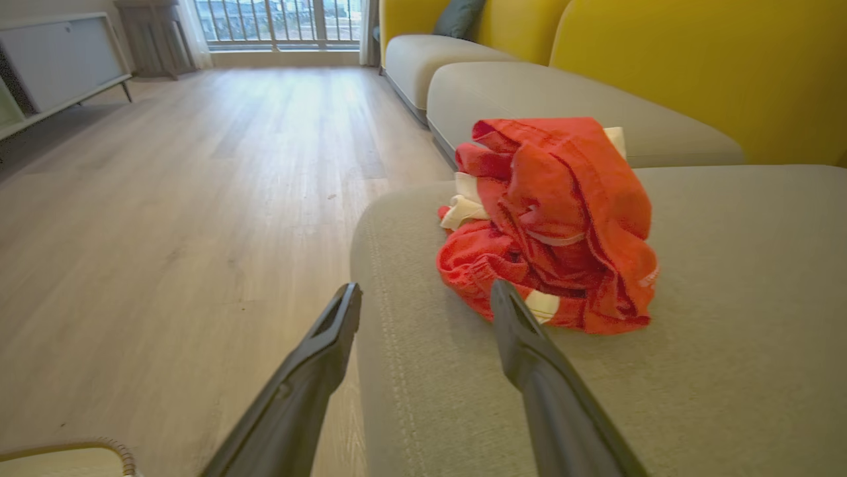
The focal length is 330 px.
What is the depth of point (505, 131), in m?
0.266
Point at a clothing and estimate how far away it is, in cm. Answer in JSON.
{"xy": [549, 226], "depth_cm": 23.8}
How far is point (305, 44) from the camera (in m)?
3.438
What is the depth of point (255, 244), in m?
0.950
